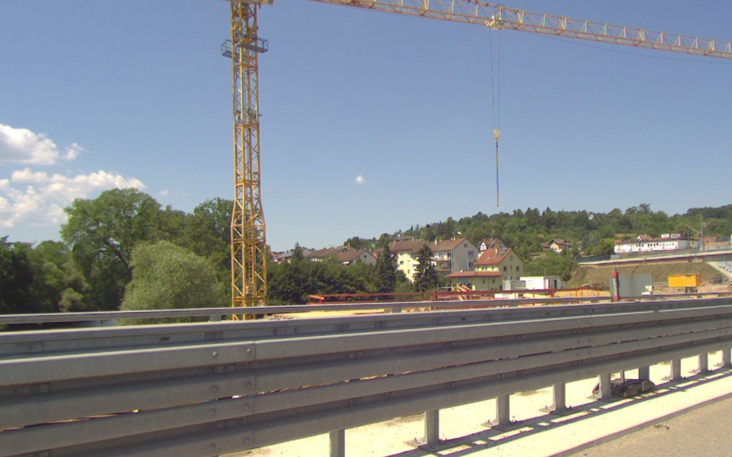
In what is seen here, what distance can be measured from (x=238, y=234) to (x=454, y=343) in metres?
44.8

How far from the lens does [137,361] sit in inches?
2576

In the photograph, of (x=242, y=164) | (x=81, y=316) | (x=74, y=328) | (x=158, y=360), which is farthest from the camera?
(x=158, y=360)

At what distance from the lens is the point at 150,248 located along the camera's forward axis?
68.2m

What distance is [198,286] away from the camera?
219ft

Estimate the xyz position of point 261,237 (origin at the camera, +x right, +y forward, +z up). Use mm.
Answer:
(-8375, 47509, -698)

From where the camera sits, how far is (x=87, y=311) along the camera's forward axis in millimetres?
4090

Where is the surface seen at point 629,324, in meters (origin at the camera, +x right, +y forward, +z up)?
(3.07, 6.73, -1.08)

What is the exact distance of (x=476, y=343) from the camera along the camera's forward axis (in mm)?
4926

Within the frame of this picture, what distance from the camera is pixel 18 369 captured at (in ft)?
94.9

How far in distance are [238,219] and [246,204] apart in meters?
1.71

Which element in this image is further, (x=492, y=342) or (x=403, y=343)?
(x=492, y=342)

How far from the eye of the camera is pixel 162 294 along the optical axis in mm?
67569

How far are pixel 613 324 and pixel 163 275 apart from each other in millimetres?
62347

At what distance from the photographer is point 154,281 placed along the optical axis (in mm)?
65209

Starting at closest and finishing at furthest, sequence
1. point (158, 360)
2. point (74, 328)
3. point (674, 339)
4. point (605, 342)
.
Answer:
point (74, 328)
point (605, 342)
point (674, 339)
point (158, 360)

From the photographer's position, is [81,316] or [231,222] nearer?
[81,316]

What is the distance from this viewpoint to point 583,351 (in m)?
5.97

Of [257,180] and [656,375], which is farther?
[257,180]

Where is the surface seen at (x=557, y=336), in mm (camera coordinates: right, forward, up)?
(1877, 5681, -1015)

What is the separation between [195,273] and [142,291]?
6403mm

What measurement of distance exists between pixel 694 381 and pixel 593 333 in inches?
111

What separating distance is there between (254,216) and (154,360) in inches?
997
